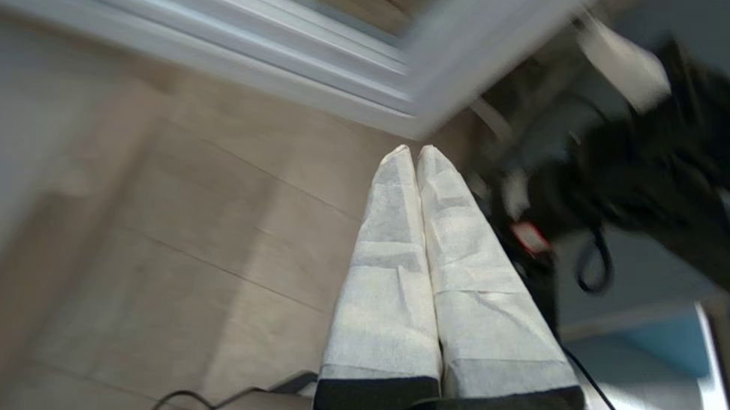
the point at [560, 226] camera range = 43.8 cm.
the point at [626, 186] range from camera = 37.9 cm.
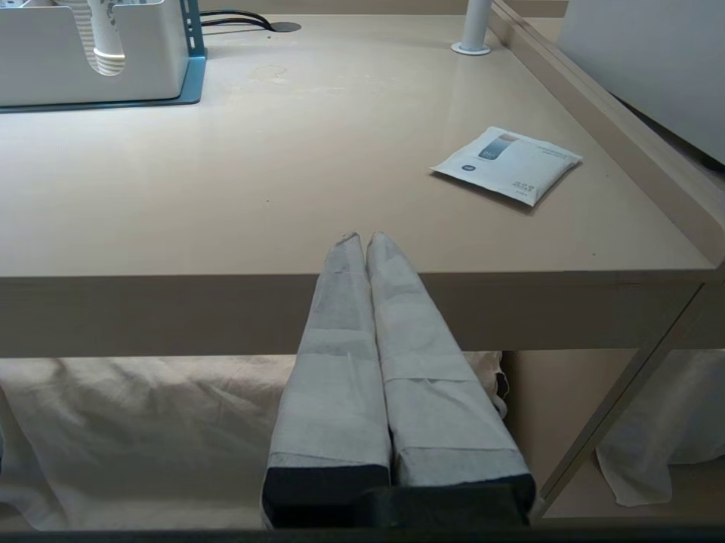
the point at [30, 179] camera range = 43.5 cm.
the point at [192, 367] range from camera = 66.8 cm.
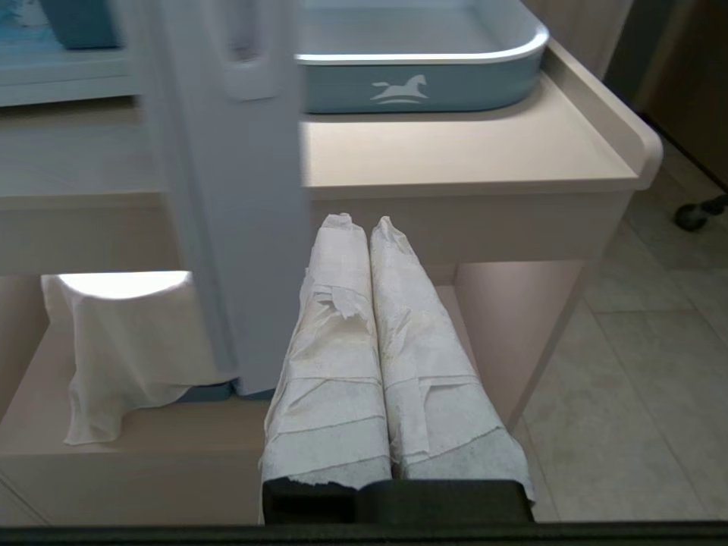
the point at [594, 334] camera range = 145.1 cm.
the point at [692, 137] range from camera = 214.6 cm.
